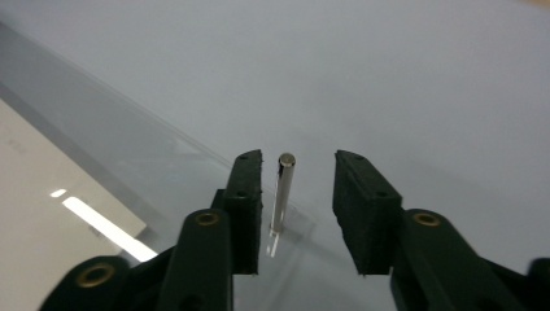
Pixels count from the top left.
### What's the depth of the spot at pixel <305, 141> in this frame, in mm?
Around 172mm.

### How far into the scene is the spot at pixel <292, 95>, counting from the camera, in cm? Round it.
Approximately 19cm.

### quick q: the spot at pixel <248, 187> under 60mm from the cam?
no

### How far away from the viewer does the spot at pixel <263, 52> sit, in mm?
203mm or so.

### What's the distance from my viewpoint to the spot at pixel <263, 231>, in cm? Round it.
It's about 15cm away.

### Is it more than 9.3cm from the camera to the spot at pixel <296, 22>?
yes

